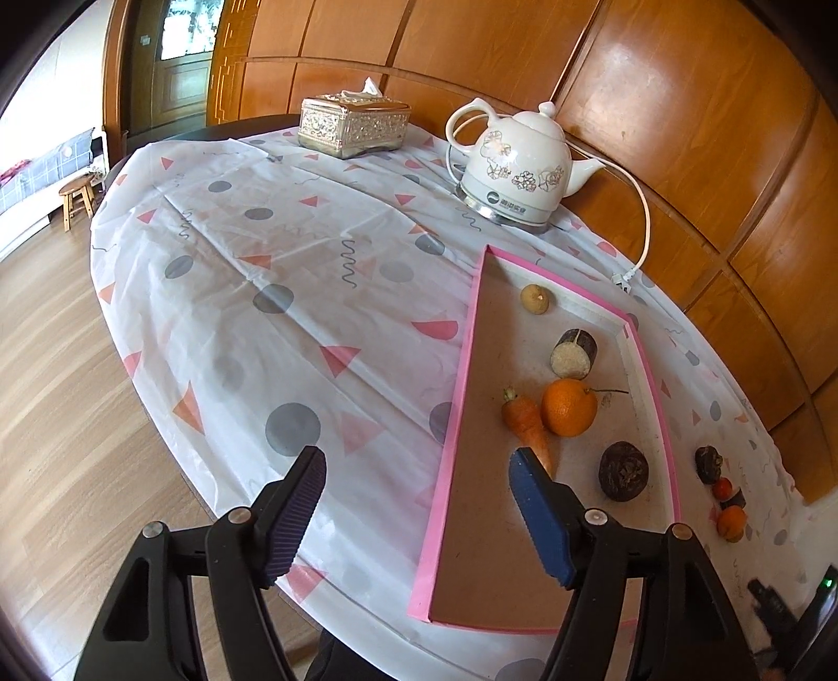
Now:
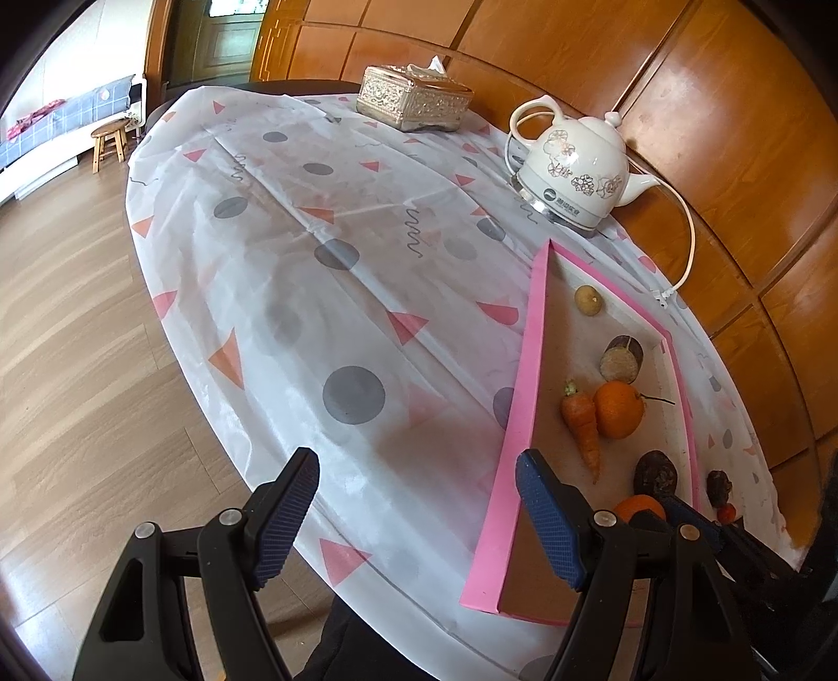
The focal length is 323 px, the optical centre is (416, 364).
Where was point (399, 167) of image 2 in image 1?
[337, 199]
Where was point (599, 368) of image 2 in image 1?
[550, 366]
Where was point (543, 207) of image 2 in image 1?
[490, 211]
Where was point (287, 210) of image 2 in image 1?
[229, 263]
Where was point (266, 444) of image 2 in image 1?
[228, 481]
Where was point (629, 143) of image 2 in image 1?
[571, 130]
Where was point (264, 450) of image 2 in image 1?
[227, 487]
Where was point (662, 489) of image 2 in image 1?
[630, 481]
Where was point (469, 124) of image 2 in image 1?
[412, 140]
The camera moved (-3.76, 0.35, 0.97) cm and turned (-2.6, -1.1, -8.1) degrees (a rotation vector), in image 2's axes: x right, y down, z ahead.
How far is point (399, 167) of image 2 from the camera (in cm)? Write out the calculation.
Match in image 1: (337, 199)
Lens distortion: too large to triangulate
Depth by eye ≈ 31.0 cm
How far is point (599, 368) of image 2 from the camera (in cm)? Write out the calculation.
Match in image 1: (550, 366)
Lens distortion: too large to triangulate
Depth by eye ≈ 23.9 cm
